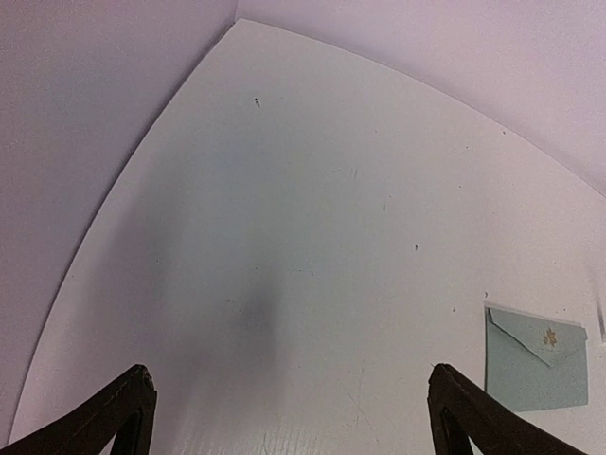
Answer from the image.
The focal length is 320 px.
If you measured from the camera, would the spot at pixel (546, 292) or the spot at pixel (567, 206) be closer?
1: the spot at pixel (546, 292)
2: the spot at pixel (567, 206)
Answer: 1
Say the depth of the spot at pixel (529, 224).
1: 38 cm
2: 18 cm
Answer: 1
What's the depth to the spot at pixel (436, 104)?
1: 45 cm
2: 32 cm
Answer: 1
For this image, determine the depth of the spot at pixel (30, 230).
1: 9 cm
2: 16 cm
Answer: 2
